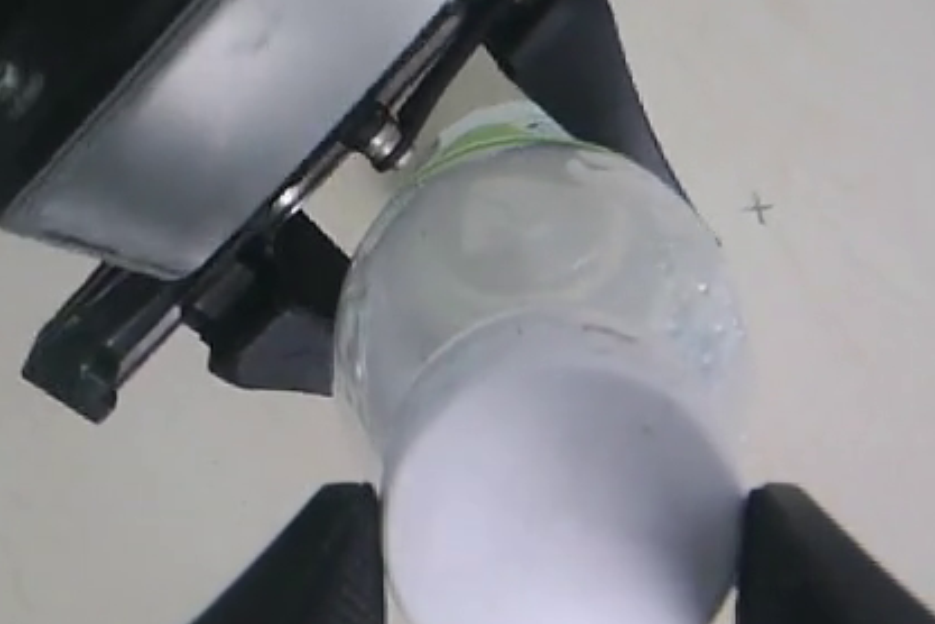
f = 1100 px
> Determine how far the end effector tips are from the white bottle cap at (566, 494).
0.4 inches.
